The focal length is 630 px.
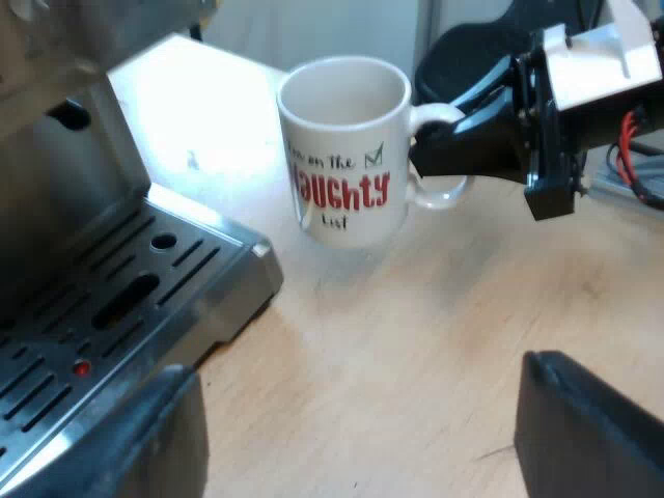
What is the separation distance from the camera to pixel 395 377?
45.7 cm

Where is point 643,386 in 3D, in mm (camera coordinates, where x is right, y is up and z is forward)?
(218, -88, 456)

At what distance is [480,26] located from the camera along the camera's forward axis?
3.818ft

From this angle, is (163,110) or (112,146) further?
(163,110)

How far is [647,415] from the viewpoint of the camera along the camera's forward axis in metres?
0.09

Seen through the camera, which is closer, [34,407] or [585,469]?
[585,469]

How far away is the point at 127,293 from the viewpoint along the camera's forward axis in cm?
43.4

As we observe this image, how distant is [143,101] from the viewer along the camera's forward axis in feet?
2.29

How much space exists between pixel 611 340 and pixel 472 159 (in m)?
0.21

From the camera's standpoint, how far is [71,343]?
401 mm

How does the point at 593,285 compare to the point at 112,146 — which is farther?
the point at 593,285

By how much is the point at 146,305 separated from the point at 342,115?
18.3 centimetres

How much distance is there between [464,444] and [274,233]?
0.24 metres

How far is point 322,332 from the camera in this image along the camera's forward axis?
48.4 cm

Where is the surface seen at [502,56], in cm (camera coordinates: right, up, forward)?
(28.6, 36.8, 111.8)

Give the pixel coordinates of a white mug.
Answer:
[342,149]

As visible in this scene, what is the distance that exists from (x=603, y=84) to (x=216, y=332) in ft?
0.94

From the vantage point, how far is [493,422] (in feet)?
1.42
